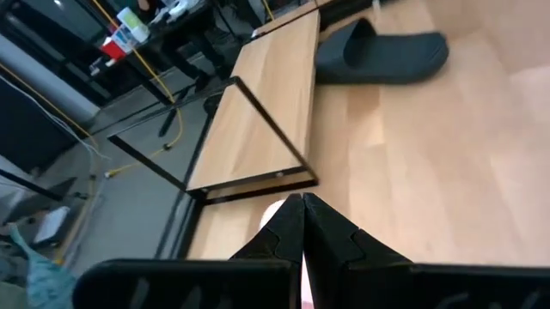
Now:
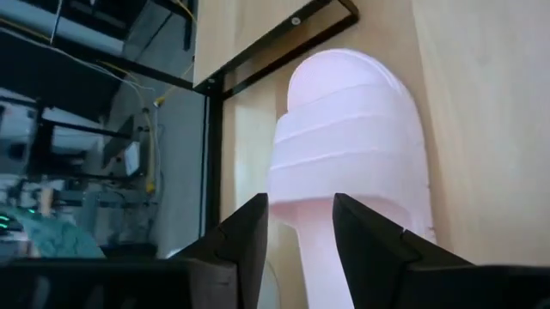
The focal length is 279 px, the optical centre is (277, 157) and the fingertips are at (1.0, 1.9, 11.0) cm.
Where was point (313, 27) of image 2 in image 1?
[288, 180]
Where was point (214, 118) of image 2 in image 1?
[193, 218]
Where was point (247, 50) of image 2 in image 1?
[240, 180]
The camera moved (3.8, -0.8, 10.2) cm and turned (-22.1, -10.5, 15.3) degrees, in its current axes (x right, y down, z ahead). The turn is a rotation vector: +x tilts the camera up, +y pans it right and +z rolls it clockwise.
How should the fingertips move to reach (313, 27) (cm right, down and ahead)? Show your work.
In image 1: (288, 180)
Lens distortion: small
Corrected for the turn = (288, 180) rotated by (22.1, 10.5, -15.3) degrees = (333, 58)
Shift in y = 58 - 27 = 31 px
Pixels from centre = 58 - 157 = -99 px
Depth = (focal length * move down - pixels from centre * move ahead) / shift = (279 * (-0.8) - (-99) * 10.2) / 31 = (-223.2 - (-1009.8)) / 31 = 786.6 / 31 = 25.4 cm
Right of the camera = (x - centre x) * depth / focal length = (313 - 277) * 25.4 / 279 = 3.3 cm
Down from the camera = (y - centre y) * depth / focal length = (27 - 157) * 25.4 / 279 = -11.8 cm
Offset = (right, down, depth) - fingertips = (3.3, -11.8, 25.4) - (1.0, 1.9, 11.0) = (2.3, -13.7, 14.4) cm
Would the fingertips close on that exact spot? no
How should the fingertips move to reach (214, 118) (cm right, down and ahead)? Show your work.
In image 1: (193, 218)
Lens distortion: small
Corrected for the turn = (193, 218) rotated by (22.1, 10.5, -15.3) degrees = (251, 122)
Shift in x = 251 - 214 = 37 px
Pixels from centre = 251 - 277 = -26 px
Depth = (focal length * move right - pixels from centre * move ahead) / shift = (279 * 3.8 - (-26) * 10.2) / 37 = (1060.2 - (-265.2)) / 37 = 1325.4 / 37 = 35.8 cm
Right of the camera = (x - centre x) * depth / focal length = (214 - 277) * 35.8 / 279 = -8.1 cm
Down from the camera = (y - centre y) * depth / focal length = (118 - 157) * 35.8 / 279 = -5.0 cm
Offset = (right, down, depth) - fingertips = (-8.1, -5.0, 35.8) - (1.0, 1.9, 11.0) = (-9.1, -6.9, 24.8) cm
Would the fingertips close on that exact spot? no
